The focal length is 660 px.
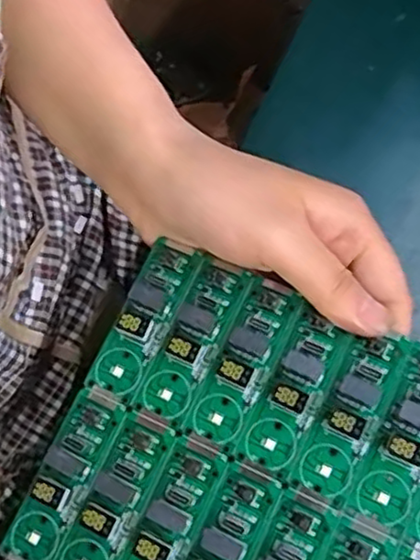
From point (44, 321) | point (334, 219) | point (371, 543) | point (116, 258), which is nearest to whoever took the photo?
point (371, 543)

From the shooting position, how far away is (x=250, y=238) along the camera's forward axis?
0.24 meters

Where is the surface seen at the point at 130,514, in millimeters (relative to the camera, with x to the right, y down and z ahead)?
(-29, 87, 241)

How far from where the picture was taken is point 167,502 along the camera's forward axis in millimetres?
240

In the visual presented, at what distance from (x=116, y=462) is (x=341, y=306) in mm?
102

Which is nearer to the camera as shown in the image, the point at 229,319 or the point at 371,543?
the point at 371,543

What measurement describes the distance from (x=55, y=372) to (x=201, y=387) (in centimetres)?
16.6

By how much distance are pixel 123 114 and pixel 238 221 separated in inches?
2.65

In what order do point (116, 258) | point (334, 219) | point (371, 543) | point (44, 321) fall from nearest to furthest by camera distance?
1. point (371, 543)
2. point (334, 219)
3. point (44, 321)
4. point (116, 258)

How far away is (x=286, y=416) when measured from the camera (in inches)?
9.65

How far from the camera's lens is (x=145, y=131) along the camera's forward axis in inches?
10.08

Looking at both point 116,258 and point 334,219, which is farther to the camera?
point 116,258

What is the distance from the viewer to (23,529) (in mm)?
244

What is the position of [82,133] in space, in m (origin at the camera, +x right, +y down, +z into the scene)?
(-0.053, -0.061, 0.278)

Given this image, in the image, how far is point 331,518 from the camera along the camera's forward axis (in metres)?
0.23

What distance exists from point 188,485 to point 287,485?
0.119 feet

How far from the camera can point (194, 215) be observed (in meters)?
0.24

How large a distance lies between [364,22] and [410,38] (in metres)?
0.03

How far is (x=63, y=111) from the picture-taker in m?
0.28

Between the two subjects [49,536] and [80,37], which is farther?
[80,37]

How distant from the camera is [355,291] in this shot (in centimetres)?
24.7

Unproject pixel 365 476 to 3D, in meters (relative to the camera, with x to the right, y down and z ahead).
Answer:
(0.055, 0.070, 0.236)

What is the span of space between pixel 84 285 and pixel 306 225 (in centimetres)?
19.4
